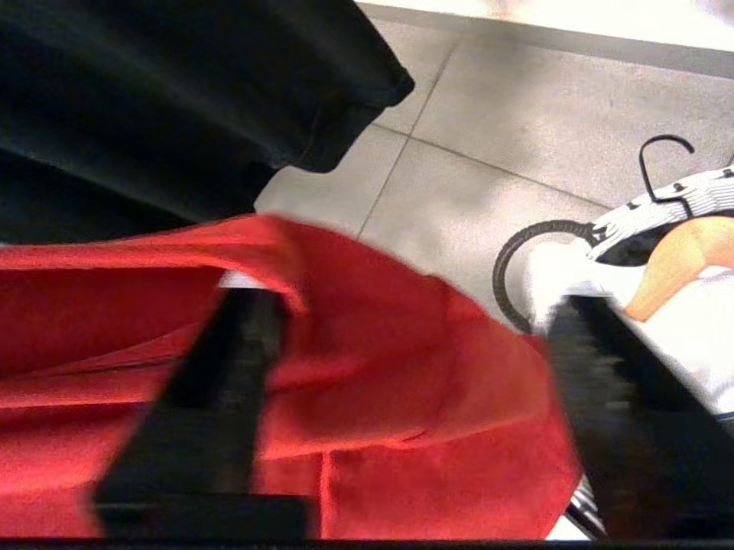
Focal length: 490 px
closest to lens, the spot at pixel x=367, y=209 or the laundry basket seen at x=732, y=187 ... The laundry basket seen at x=732, y=187.
